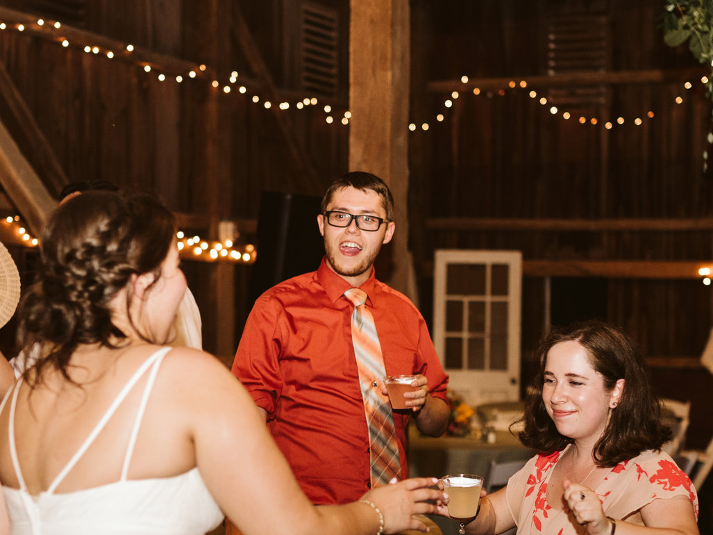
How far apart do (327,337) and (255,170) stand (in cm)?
741

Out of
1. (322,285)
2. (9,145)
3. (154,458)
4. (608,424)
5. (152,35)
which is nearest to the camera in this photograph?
(154,458)

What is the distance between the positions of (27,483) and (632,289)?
9.96 meters

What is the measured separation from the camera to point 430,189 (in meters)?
11.9

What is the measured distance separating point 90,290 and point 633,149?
10.2 m

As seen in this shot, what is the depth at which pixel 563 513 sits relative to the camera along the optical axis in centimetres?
233

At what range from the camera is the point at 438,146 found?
11.9 metres

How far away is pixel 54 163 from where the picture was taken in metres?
7.57

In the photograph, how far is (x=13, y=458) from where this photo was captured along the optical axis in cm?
165

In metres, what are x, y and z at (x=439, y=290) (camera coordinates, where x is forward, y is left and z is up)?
(10.05, -0.74, -0.20)

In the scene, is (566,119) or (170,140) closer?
(170,140)

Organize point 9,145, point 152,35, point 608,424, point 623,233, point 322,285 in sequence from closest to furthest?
1. point 608,424
2. point 322,285
3. point 9,145
4. point 152,35
5. point 623,233

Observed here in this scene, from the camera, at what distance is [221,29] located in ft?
32.0

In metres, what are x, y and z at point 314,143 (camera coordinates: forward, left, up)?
(10.94, 0.40, 1.19)

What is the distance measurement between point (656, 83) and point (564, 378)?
9289 millimetres

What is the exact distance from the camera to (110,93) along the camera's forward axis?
9035 mm

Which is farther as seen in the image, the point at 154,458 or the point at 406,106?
the point at 406,106

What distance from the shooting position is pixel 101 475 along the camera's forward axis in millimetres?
1569

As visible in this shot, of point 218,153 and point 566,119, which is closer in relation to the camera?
point 218,153

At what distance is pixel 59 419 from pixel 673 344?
9.89 m

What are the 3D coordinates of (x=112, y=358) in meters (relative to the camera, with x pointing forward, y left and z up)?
(1.60, 0.35, -0.13)

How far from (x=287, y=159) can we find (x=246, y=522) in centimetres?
884

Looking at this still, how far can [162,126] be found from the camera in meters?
9.51
